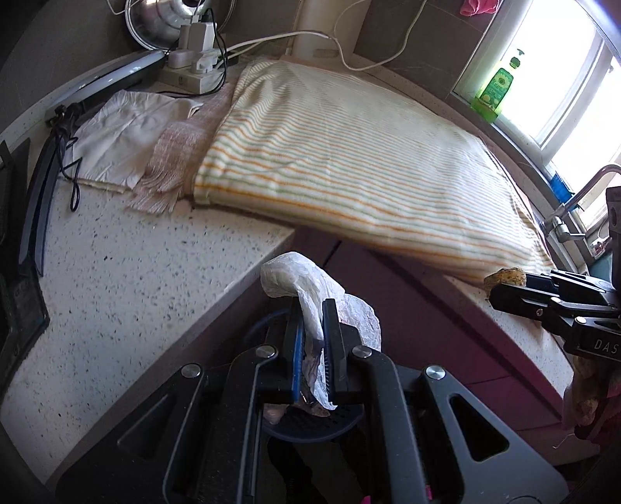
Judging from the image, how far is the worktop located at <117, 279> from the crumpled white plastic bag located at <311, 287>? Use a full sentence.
The crumpled white plastic bag located at <311, 287> lies at a distance from the worktop located at <117, 279> of about 5.6 inches.
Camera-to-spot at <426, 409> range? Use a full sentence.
The spot at <426, 409> has a depth from the camera of 2.1 inches.
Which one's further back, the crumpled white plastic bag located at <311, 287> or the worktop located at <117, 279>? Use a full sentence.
Between the crumpled white plastic bag located at <311, 287> and the worktop located at <117, 279>, the object deeper in the scene is the worktop.
